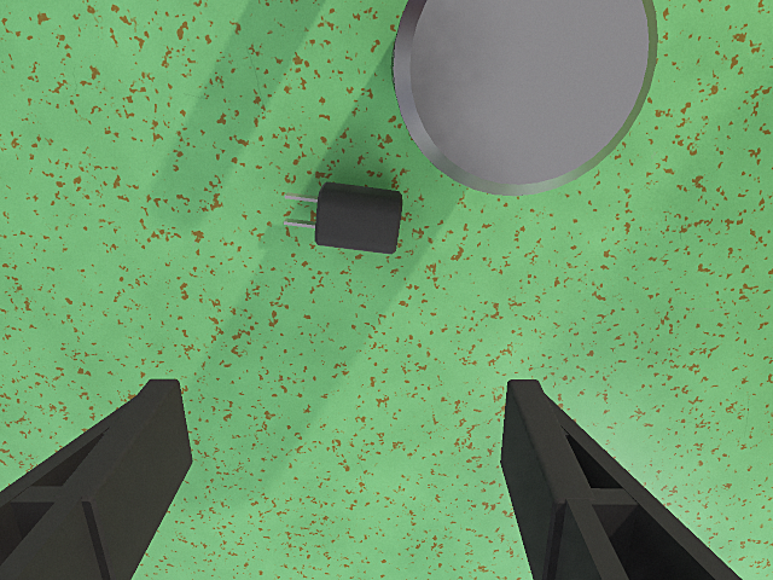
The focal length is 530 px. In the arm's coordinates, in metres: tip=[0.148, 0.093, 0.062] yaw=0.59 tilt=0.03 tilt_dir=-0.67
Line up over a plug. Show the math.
Plug: at (354, 218)
Spot straight below the gripper: (368, 226)
Error right in the image: about -0.007 m
Error up in the image: about 0.004 m
Image right, in the arm's axes = (cos(yaw), sin(yaw)) = (cos(0.59), sin(0.59)) = (0.831, 0.556)
Image up, in the arm's axes = (-sin(yaw), cos(yaw)) = (-0.556, 0.831)
Move = error right * image right + error up * image up = -0.007 * (0.831, 0.556) + 0.004 * (-0.556, 0.831) = (-0.008, -0.001) m
Target = tip + move = (0.148, 0.093) + (-0.008, -0.001) = (0.140, 0.092) m
Length of the move = sqrt((-0.008)^2 + (-0.001)^2) = 0.008 m
Lined up already (within 0.02 m)? 0.008 < 0.02, so yes
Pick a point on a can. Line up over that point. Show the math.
Can: at (522, 86)
Spot straight below the gripper: (368, 226)
Error right in the image: about 0.042 m
Error up in the image: about 0.063 m
Image right, in the arm's axes = (cos(yaw), sin(yaw)) = (cos(0.59), sin(0.59)) = (0.831, 0.556)
Image up, in the arm's axes = (-sin(yaw), cos(yaw)) = (-0.556, 0.831)
Move = error right * image right + error up * image up = 0.042 * (0.831, 0.556) + 0.063 * (-0.556, 0.831) = (0.000, 0.076) m
Target = tip + move = (0.148, 0.093) + (0.000, 0.076) = (0.148, 0.169) m
Length of the move = sqrt(0.000^2 + 0.076^2) = 0.076 m
Lined up already (within 0.02 m)? 0.076 >= 0.02, so no
